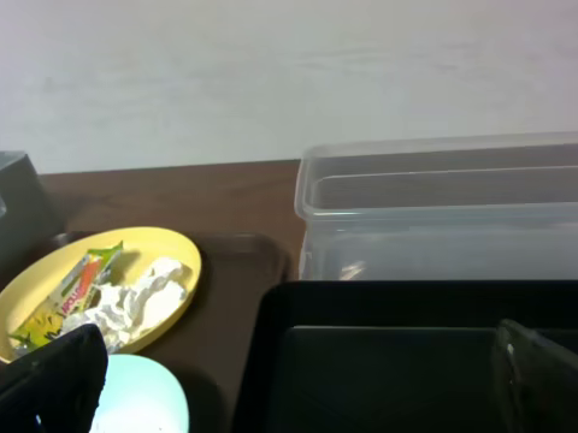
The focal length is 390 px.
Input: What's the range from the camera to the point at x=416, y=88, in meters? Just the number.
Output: 0.553
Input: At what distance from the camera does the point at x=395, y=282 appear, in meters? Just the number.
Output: 0.296
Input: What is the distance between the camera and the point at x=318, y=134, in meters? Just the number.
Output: 0.599
